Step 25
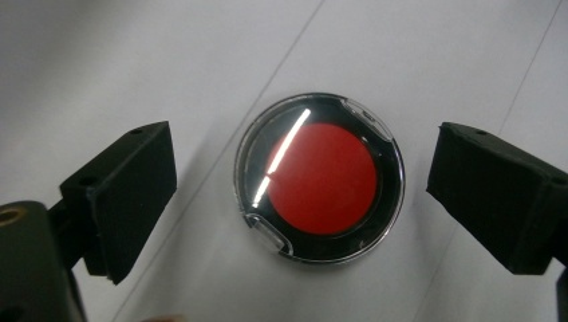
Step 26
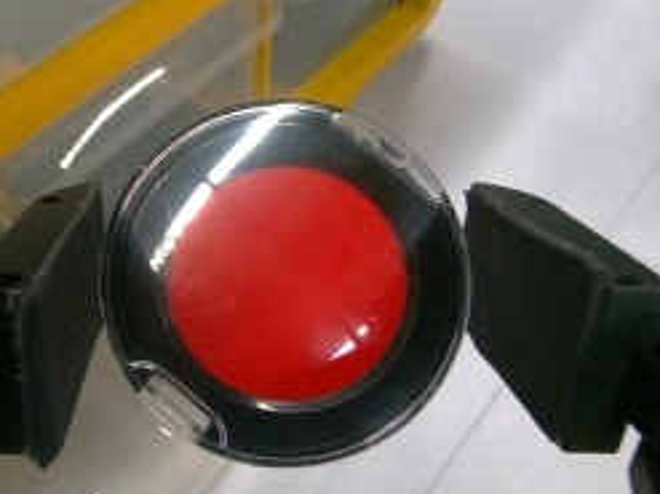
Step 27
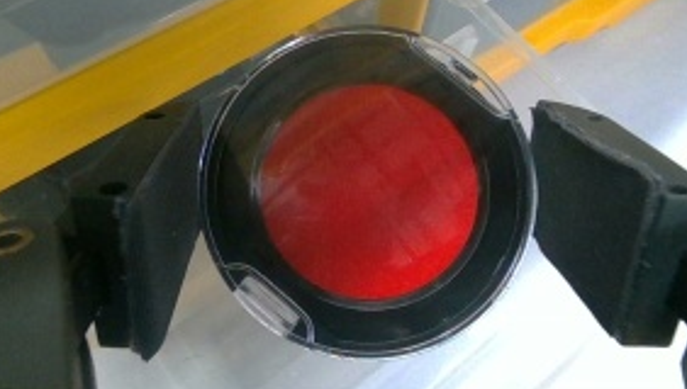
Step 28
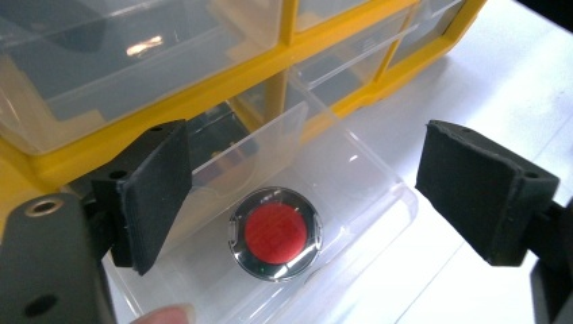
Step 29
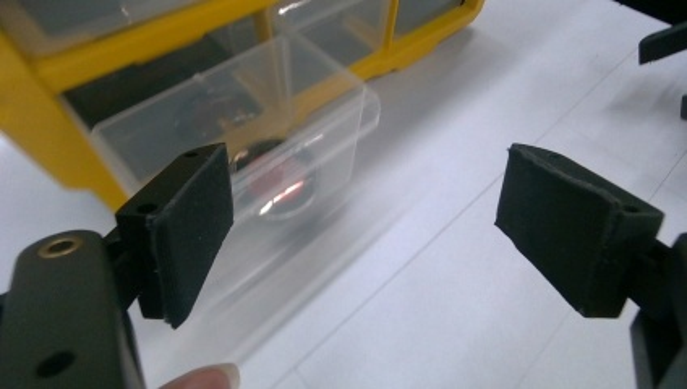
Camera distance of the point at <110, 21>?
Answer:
Seen from the camera, the point at <110, 21> lies at a depth of 17.1cm.
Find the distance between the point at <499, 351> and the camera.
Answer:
Seen from the camera, the point at <499, 351> lies at a depth of 21.0cm.
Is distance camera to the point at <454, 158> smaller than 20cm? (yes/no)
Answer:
No.
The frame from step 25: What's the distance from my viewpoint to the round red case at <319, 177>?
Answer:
From where the picture was taken, the round red case at <319, 177> is about 10.7cm away.
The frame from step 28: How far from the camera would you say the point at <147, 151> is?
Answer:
Looking through the camera, the point at <147, 151> is about 8.0cm away.
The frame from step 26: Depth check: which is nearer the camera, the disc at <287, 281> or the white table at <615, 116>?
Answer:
The disc at <287, 281> and the white table at <615, 116> differ in depth, and the closer of them is the disc.
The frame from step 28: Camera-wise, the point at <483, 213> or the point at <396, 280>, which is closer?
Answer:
For the point at <483, 213> versus the point at <396, 280>, closer to the camera is the point at <483, 213>.
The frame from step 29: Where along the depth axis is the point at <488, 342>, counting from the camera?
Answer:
The range from the camera to the point at <488, 342> is 21.3cm.
